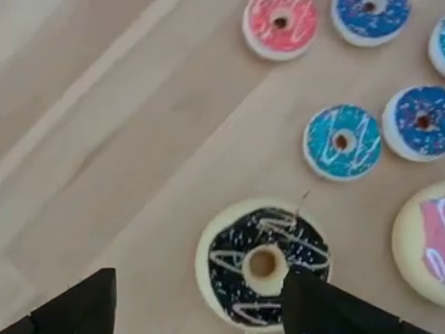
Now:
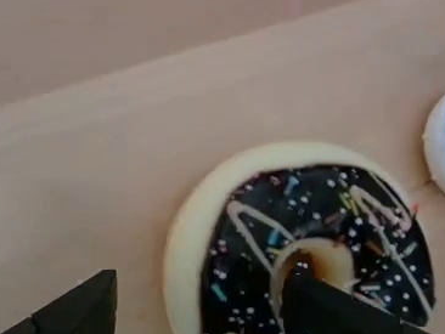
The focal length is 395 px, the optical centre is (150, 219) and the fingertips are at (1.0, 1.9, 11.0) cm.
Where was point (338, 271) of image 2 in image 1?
[276, 254]
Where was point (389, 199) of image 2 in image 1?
[280, 216]
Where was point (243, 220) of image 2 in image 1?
[219, 258]
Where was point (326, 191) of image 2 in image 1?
[248, 228]
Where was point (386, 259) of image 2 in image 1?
[291, 242]
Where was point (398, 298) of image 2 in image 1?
[305, 256]
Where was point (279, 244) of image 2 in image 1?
[239, 260]
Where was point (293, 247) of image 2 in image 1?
[249, 254]
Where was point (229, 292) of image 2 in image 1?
[226, 289]
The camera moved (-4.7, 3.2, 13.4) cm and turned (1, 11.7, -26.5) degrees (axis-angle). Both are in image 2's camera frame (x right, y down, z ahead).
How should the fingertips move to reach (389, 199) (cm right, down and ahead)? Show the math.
Match in image 1: (280, 216)
Lens distortion: small
Without the rotation = (280, 216) rotated by (-1, -11.7, 26.5) degrees = (185, 261)
Disparity in x = 185 - 389 = -204 px
Pixels from centre = 185 - 150 = 35 px
Depth = (focal length * move right - pixels from centre * move ahead) / disparity = (395 * (-4.7) - 35 * 13.4) / (-204) = (-1856.5 - 469) / (-204) = -2325.5 / (-204) = 11.4 cm
Right of the camera = (x - centre x) * depth / focal length = (389 - 150) * 11.4 / 395 = 6.9 cm
Down from the camera = (y - centre y) * depth / focal length = (199 - 219) * 11.4 / 395 = -0.6 cm
From the fingertips = (right, down, depth) - fingertips = (6.9, -0.6, 11.4) - (1.0, 1.9, 11.0) = (5.9, -2.5, 0.4) cm
Between the fingers? no
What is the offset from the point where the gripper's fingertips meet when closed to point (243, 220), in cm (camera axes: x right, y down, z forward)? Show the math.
Match in image 1: (219, 258)
Lens distortion: small
Without the rotation = (219, 258) rotated by (-1, -11.7, 26.5) degrees = (115, 273)
Disparity in x = 115 - 243 = -128 px
Pixels from centre = 115 - 150 = -35 px
Depth = (focal length * move right - pixels from centre * move ahead) / disparity = (395 * (-4.7) - (-35) * 13.4) / (-128) = (-1856.5 - (-469)) / (-128) = -1387.5 / (-128) = 10.8 cm
Right of the camera = (x - centre x) * depth / focal length = (243 - 150) * 10.8 / 395 = 2.5 cm
Down from the camera = (y - centre y) * depth / focal length = (220 - 219) * 10.8 / 395 = 0.0 cm
From the fingertips = (right, down, depth) - fingertips = (2.5, 0.0, 10.8) - (1.0, 1.9, 11.0) = (1.5, -1.9, -0.2) cm
Between the fingers? maybe
